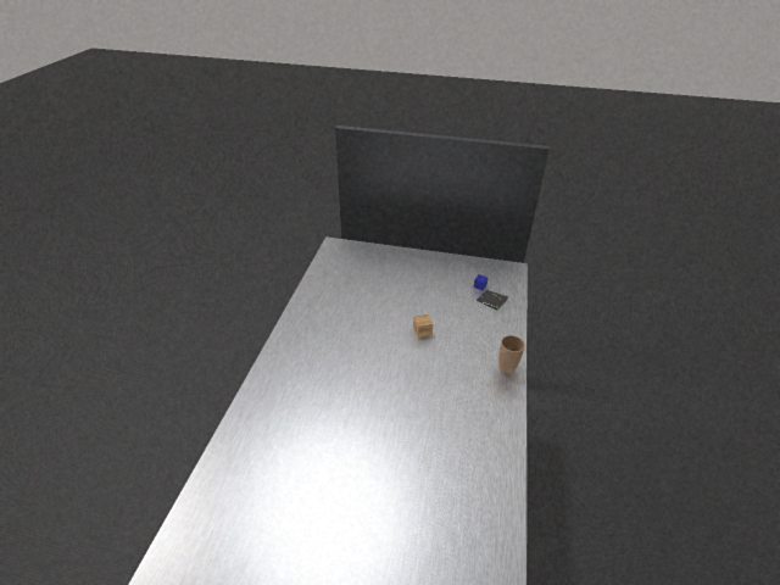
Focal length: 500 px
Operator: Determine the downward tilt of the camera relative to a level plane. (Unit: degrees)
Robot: 40°
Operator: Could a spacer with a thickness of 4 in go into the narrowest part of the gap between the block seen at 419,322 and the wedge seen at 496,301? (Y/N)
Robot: Y
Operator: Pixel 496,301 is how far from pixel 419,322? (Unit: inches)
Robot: 9 in
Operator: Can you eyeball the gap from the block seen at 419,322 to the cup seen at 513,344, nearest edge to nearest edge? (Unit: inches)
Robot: 6 in
